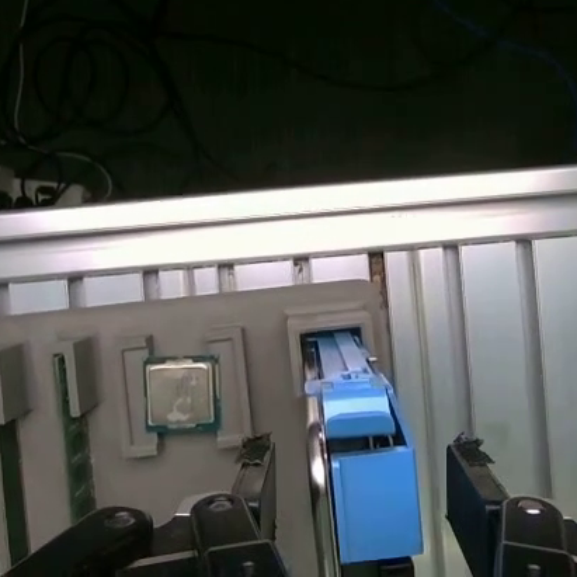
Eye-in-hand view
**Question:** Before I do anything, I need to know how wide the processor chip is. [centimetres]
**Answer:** Approximately 3.5 cm

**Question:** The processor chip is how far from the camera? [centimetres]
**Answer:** Approximately 26.9 cm

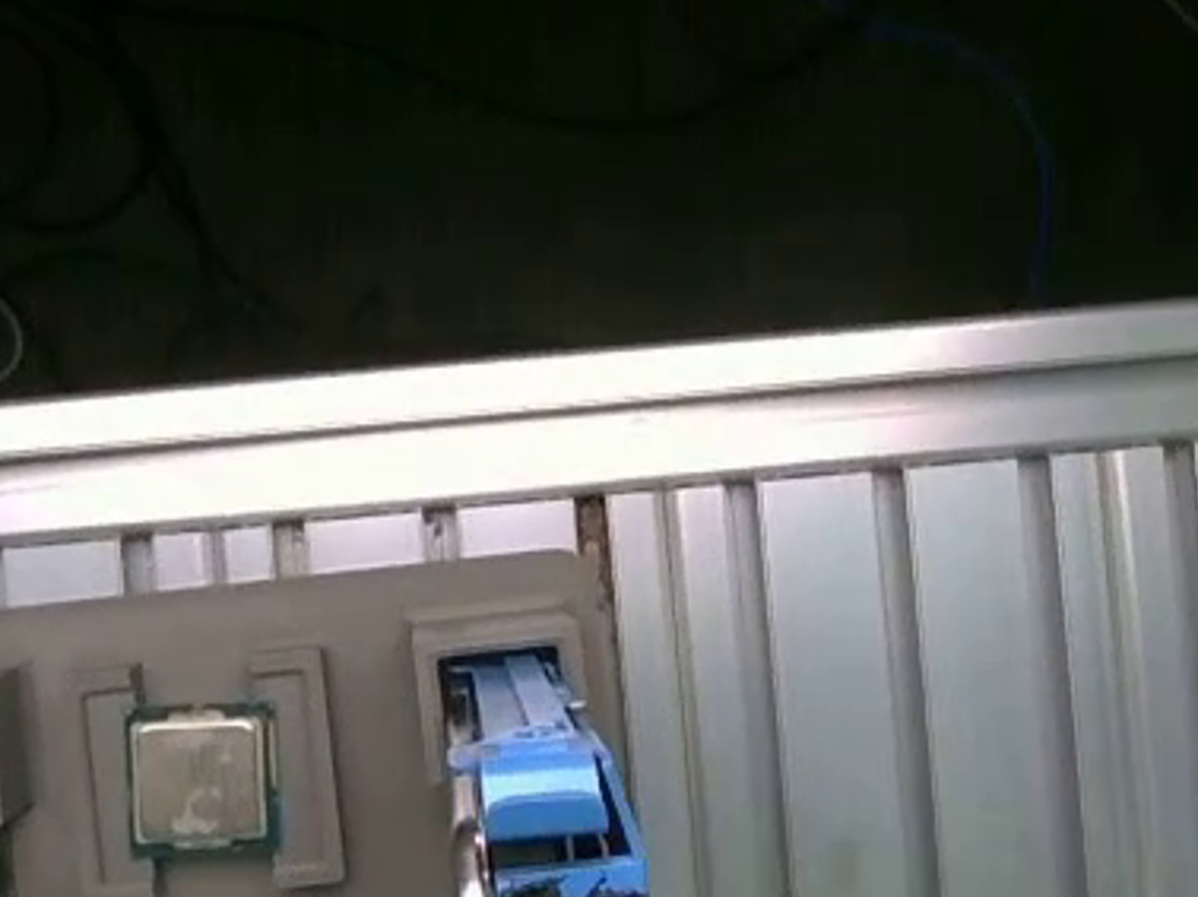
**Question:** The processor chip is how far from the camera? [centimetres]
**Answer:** Approximately 30.5 cm

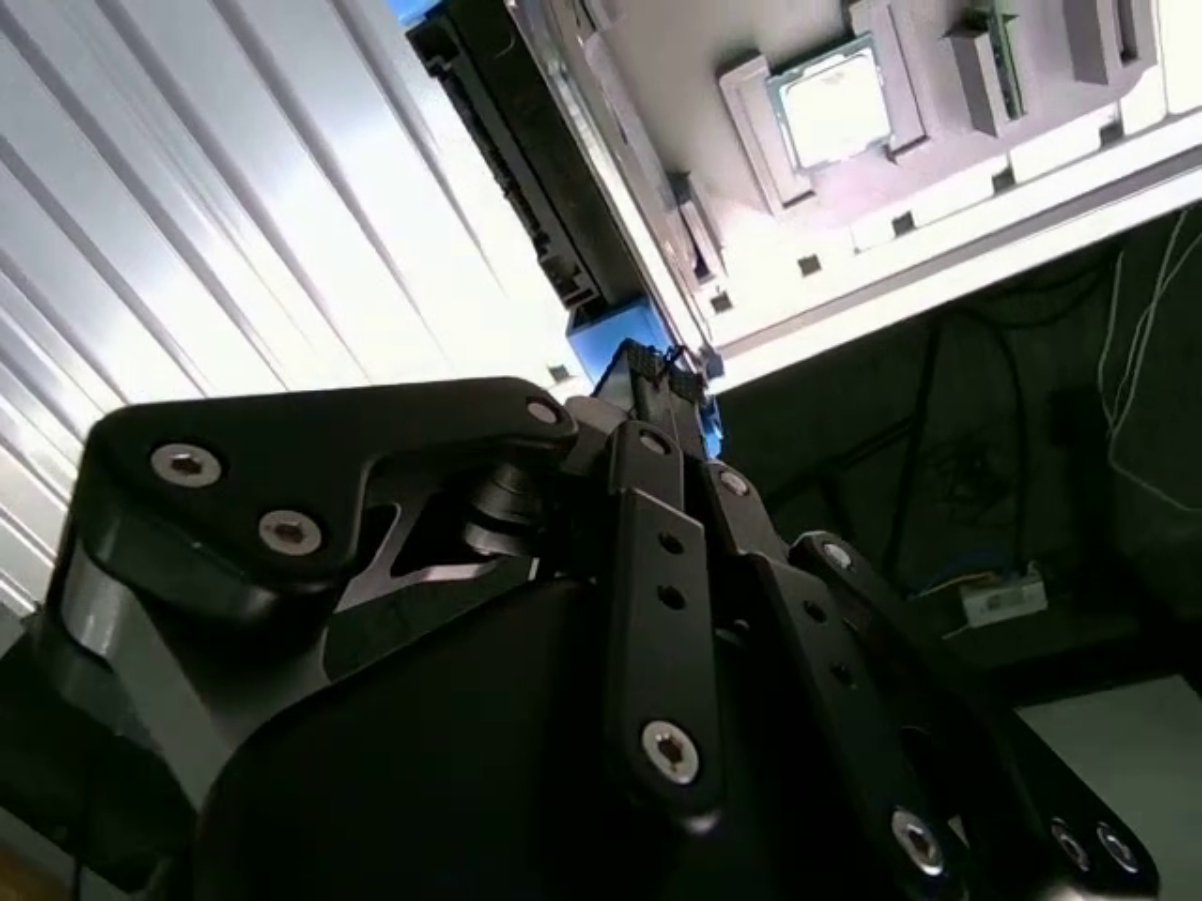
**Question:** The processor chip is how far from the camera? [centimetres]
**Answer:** Approximately 25.8 cm

